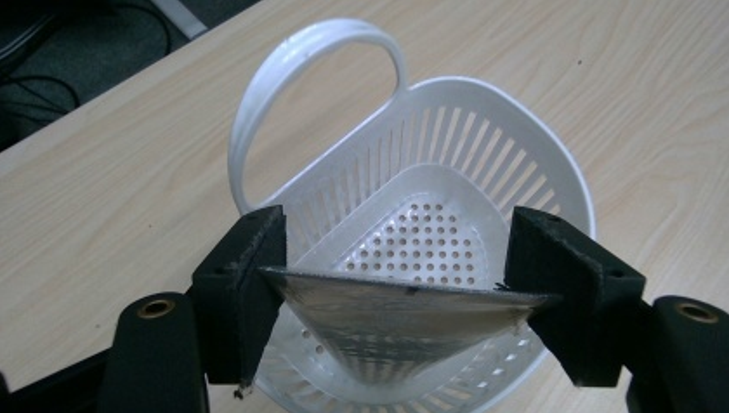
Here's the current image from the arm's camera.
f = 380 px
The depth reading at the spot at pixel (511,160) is 19 centimetres.
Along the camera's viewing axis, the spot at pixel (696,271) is 24 centimetres out.
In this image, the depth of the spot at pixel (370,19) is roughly 34 centimetres.
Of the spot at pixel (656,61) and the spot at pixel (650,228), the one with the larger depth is the spot at pixel (656,61).
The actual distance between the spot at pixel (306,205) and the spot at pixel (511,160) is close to 11 centimetres.
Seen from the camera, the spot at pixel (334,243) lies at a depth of 23 centimetres.
